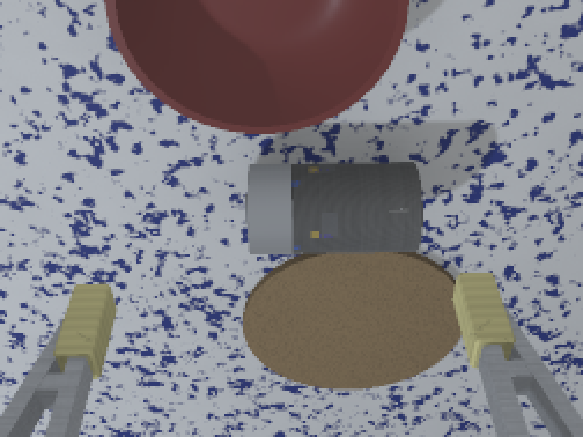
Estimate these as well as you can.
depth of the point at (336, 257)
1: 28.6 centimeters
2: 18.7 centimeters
1
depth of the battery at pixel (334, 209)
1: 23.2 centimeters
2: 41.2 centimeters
1
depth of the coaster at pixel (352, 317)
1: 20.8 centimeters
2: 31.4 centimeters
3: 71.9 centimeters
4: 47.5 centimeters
2
